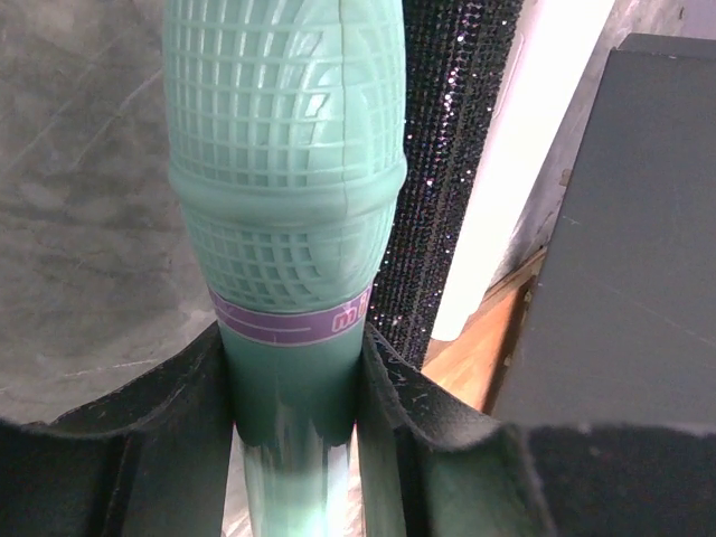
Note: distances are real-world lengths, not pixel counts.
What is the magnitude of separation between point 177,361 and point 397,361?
4.8 cm

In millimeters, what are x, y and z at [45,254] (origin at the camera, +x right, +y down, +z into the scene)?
(-78, -4, 114)

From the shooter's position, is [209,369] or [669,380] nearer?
[209,369]

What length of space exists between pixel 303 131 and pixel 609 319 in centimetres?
29.1

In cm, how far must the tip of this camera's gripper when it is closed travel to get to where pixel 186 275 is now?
4.0

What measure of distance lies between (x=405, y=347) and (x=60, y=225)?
0.459 ft

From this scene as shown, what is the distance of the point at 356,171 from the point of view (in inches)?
3.08

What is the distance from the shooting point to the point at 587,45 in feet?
0.618

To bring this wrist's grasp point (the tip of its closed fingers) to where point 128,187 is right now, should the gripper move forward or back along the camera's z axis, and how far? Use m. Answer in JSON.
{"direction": "back", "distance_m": 0.026}

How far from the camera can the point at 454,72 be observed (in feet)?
0.457

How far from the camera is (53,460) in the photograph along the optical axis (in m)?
0.042

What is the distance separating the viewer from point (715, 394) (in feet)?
0.973

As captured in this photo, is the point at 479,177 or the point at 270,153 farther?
the point at 479,177

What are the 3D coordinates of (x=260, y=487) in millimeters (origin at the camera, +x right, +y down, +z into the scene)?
(-27, 61, 131)

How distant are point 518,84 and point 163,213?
14.2 cm

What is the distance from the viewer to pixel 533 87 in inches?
7.52

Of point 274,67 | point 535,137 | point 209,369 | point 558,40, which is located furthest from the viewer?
point 535,137

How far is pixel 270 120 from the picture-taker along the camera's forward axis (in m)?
0.071

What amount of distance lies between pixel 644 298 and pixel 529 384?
11.1 centimetres

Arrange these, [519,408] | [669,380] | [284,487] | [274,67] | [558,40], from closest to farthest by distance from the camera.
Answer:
[274,67] → [284,487] → [558,40] → [669,380] → [519,408]

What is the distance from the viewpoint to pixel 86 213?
0.117 m

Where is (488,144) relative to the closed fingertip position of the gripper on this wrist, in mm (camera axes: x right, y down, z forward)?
(71, -69, 56)

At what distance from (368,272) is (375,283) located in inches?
3.29

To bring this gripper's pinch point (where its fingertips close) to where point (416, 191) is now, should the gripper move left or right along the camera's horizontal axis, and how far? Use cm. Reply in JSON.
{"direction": "right", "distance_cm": 3.7}

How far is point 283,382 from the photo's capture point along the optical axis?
10.7 centimetres

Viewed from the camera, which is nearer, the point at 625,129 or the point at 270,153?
the point at 270,153

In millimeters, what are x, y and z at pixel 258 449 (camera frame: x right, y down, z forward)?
(-26, 47, 122)
